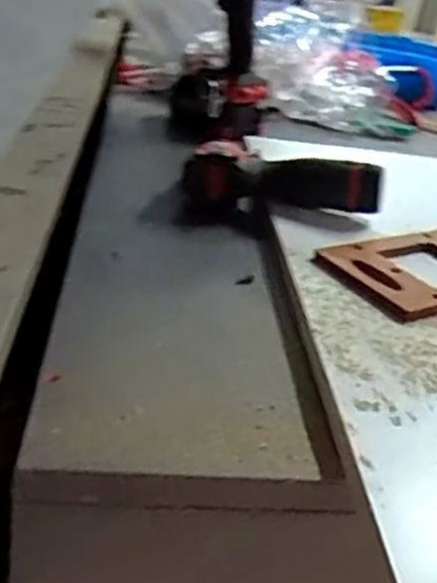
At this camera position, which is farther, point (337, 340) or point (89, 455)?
point (337, 340)

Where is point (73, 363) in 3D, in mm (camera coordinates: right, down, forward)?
(-89, 43, 488)

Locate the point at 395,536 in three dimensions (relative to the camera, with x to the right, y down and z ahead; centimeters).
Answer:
(8.4, 11.5, 37.2)

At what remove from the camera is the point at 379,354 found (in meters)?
0.51

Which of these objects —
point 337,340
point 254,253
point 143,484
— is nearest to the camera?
point 143,484

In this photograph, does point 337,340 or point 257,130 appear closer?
point 337,340

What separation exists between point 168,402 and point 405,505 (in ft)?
0.49

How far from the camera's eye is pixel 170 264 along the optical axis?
0.63 meters

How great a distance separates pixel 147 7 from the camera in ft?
3.67

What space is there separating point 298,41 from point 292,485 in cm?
79.9

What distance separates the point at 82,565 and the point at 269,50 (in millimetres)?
797

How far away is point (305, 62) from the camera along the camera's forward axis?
1.08m

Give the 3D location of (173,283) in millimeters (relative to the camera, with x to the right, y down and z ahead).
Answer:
(-35, -7, 603)

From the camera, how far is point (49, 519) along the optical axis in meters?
0.42

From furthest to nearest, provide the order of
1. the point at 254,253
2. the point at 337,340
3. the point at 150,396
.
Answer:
the point at 254,253, the point at 337,340, the point at 150,396

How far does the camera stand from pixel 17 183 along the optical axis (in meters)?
0.49

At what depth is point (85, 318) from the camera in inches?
21.16

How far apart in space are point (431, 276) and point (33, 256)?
0.35 meters

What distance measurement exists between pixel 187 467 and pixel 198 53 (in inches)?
31.86

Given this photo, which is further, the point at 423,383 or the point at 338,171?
the point at 338,171

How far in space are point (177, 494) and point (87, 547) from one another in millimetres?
61

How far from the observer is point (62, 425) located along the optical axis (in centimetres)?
43.6

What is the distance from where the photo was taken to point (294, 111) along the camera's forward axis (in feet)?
3.43
